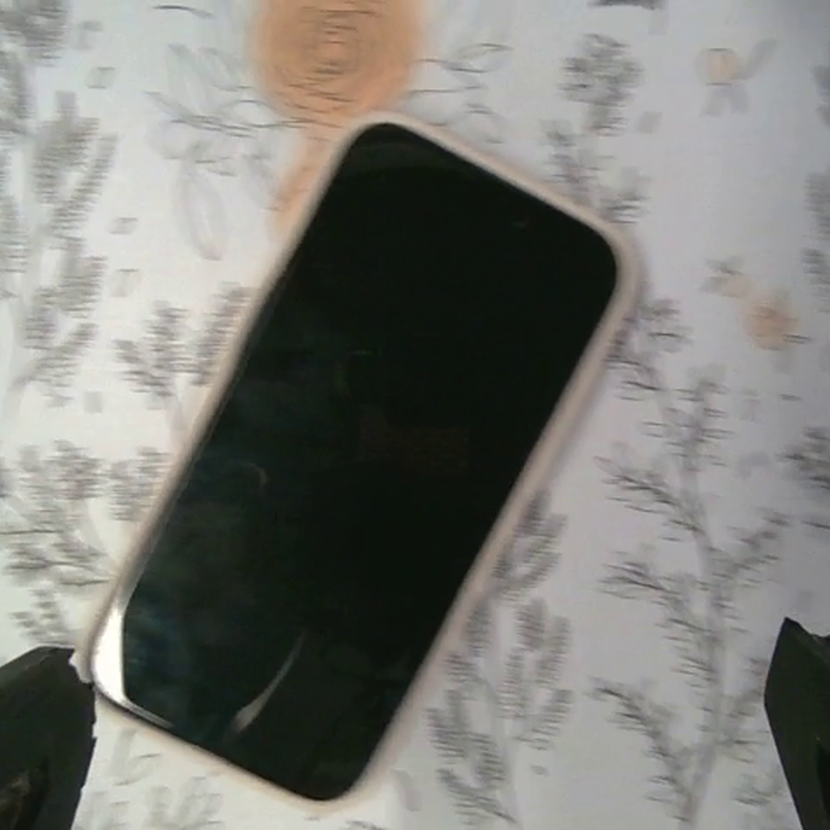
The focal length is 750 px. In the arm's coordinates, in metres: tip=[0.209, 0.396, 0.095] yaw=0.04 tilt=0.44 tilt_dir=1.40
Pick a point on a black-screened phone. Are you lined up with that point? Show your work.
Black-screened phone: at (369, 459)
Spot straight below the gripper: (418, 558)
Gap right in the picture ~ -0.011 m
Gap up in the picture ~ 0.023 m
Picture right, in the arm's axes = (cos(yaw), sin(yaw)) = (cos(0.04), sin(0.04)) = (0.999, 0.040)
Picture up, in the arm's axes = (-sin(yaw), cos(yaw)) = (-0.040, 0.999)
Move = gap right * picture right + gap up * picture up = -0.011 * (0.999, 0.040) + 0.023 * (-0.040, 0.999) = (-0.012, 0.023) m
New position = tip + move = (0.209, 0.396) + (-0.012, 0.023) = (0.197, 0.419) m
Distance to move = sqrt((-0.012)**2 + 0.023**2) = 0.026 m
Lined up (within 0.02 m)? 0.026 >= 0.02, so no
